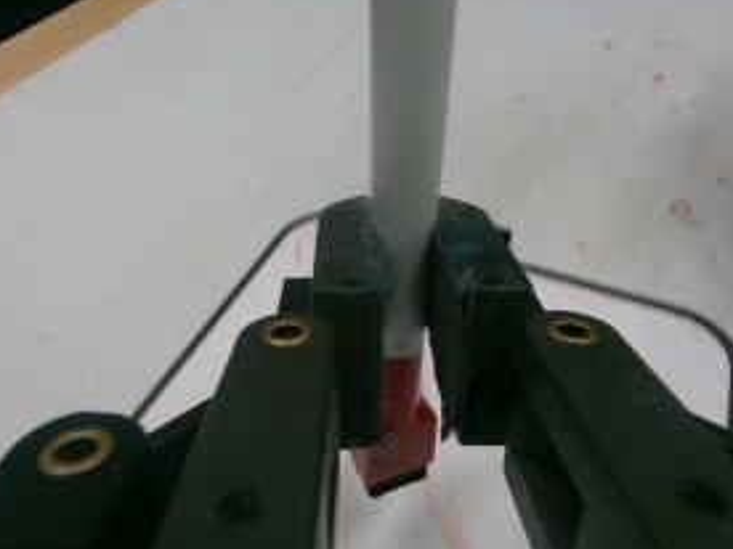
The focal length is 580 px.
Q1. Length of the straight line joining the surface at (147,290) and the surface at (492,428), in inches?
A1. 6.3 inches

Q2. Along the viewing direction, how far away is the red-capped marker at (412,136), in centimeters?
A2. 8.7 centimeters

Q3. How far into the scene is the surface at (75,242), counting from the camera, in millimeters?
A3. 231 millimeters

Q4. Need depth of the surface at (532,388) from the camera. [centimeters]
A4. 7.4 centimeters

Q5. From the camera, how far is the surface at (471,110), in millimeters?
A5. 280 millimeters

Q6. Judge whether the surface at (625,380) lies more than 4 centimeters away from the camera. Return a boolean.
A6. true

